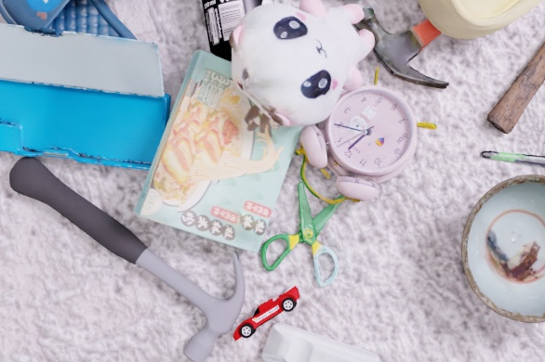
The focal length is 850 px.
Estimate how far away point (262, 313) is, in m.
0.959
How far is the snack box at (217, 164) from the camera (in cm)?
96.1
